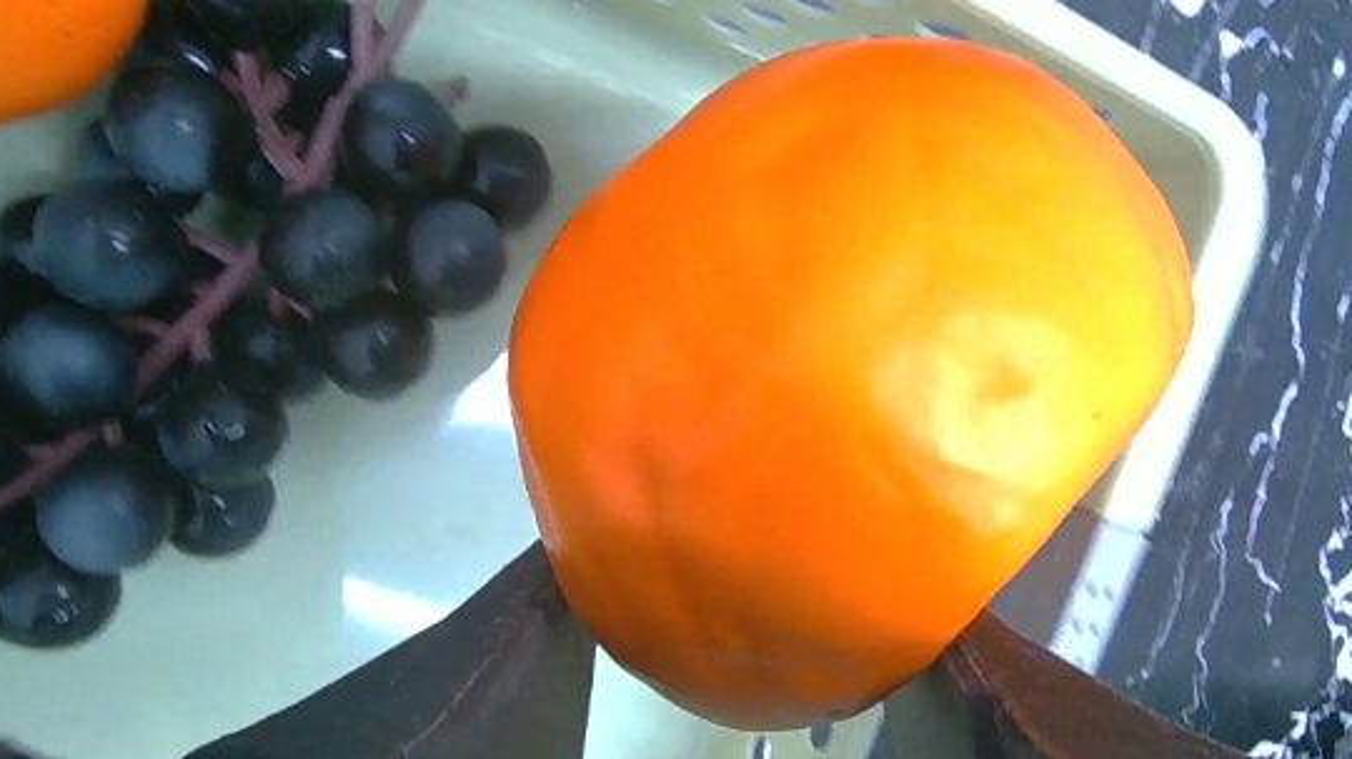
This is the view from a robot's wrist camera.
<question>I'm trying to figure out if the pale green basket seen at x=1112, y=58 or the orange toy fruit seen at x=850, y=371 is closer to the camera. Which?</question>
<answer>the orange toy fruit</answer>
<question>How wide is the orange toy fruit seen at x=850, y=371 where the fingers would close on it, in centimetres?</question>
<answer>6.9 cm</answer>
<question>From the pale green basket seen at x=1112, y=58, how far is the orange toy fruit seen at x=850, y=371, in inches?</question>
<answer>3.6 in</answer>
